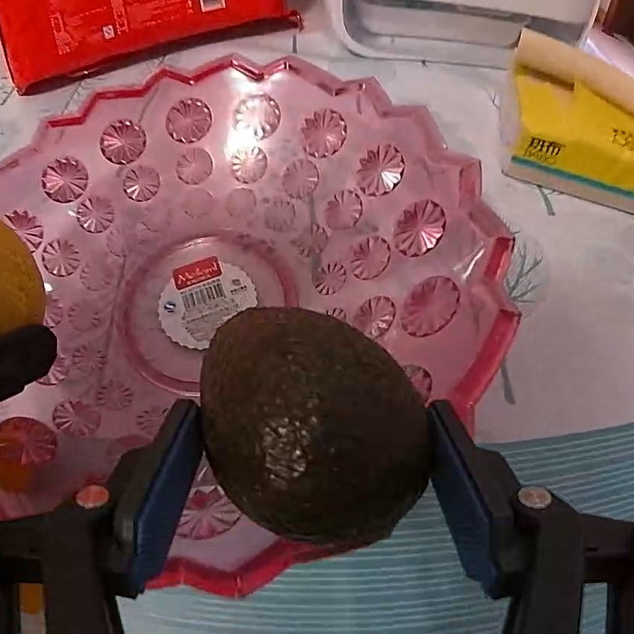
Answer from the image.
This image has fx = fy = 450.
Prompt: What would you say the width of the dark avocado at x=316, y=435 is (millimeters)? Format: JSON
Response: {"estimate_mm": 52}

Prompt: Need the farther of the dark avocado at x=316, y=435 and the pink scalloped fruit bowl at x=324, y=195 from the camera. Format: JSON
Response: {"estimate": "pink scalloped fruit bowl"}

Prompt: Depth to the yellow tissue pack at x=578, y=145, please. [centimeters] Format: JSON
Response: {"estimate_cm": 24.6}

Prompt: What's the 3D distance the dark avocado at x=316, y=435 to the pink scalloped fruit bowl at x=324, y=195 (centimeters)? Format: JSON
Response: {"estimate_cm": 18.3}

